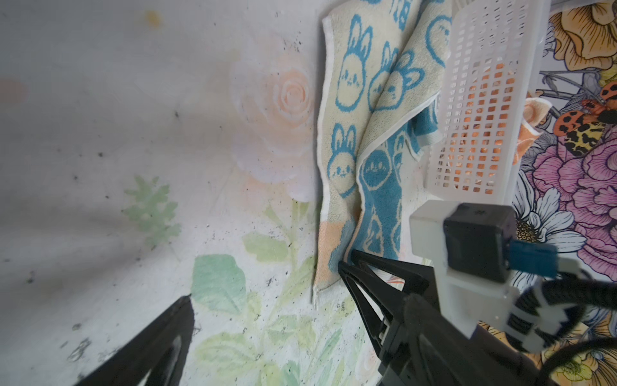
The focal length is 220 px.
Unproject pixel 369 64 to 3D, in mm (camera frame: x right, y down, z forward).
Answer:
(64, -106, 202)

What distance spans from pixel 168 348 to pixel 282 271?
4.07 inches

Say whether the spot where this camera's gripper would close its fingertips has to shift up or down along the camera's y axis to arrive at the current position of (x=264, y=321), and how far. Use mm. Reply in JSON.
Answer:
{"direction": "down", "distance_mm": 49}

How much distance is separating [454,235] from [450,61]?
348 millimetres

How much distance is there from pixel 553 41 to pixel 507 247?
68.8 centimetres

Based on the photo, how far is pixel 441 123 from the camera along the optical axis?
1.156ft

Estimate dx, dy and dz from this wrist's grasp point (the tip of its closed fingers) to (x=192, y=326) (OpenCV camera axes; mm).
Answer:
(-47, 7, 1)

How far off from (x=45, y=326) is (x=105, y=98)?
91mm

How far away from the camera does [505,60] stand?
282mm

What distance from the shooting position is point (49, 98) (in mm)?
81

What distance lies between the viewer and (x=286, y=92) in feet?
0.50

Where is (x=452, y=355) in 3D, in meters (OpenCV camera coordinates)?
(0.048, 0.050, 0.068)

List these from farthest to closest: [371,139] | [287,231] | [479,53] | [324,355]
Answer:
[479,53]
[324,355]
[371,139]
[287,231]

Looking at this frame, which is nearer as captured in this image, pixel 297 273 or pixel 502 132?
pixel 297 273

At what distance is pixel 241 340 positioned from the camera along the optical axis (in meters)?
0.16

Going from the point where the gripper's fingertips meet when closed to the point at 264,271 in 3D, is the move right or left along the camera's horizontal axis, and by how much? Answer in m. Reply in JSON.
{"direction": "left", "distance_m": 0.027}

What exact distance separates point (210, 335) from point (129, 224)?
0.09m

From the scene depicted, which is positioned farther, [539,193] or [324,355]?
[539,193]

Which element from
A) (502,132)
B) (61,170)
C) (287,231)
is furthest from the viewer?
(502,132)

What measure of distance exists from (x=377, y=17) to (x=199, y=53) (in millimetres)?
164

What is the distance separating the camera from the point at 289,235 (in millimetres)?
175

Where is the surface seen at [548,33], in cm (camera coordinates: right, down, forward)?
(56.8, -32.4, 49.6)

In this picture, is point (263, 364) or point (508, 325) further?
point (263, 364)

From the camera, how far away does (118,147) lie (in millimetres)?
96

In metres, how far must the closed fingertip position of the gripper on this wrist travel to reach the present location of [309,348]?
0.16

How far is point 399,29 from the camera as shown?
0.716 ft

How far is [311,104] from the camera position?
171mm
